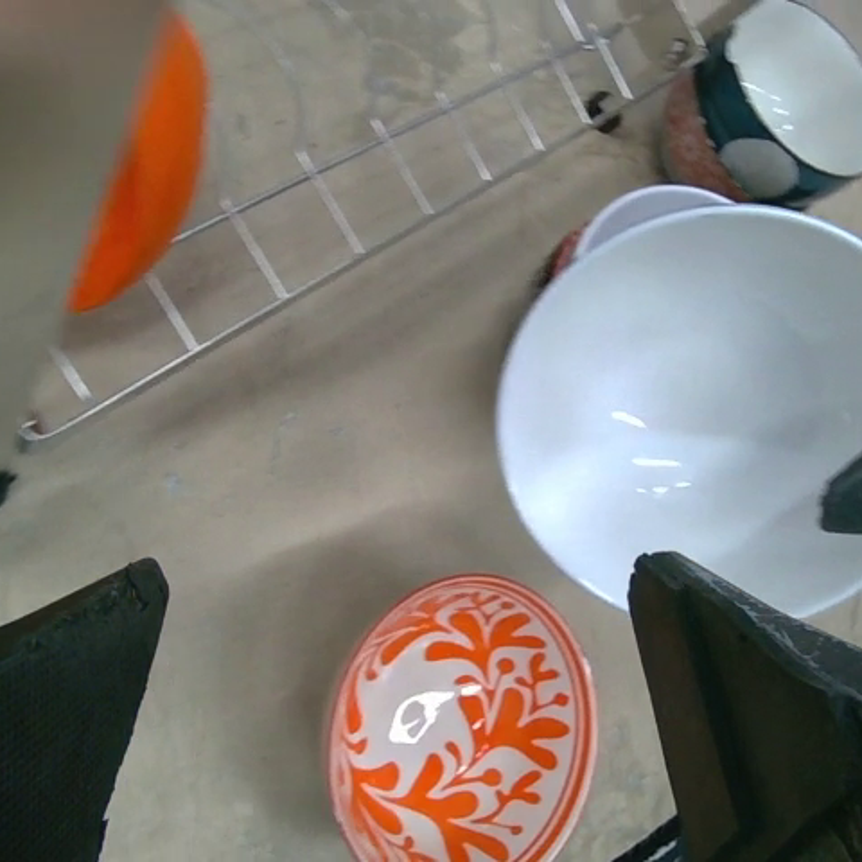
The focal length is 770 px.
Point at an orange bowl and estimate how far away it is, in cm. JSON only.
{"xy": [146, 202], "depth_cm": 19.0}
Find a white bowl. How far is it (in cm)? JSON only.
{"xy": [733, 345], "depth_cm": 22.1}
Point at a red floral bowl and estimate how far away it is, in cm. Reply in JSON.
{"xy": [464, 717], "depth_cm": 32.2}
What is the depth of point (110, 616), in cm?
12.2
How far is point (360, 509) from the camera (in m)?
0.329
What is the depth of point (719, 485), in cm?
23.2
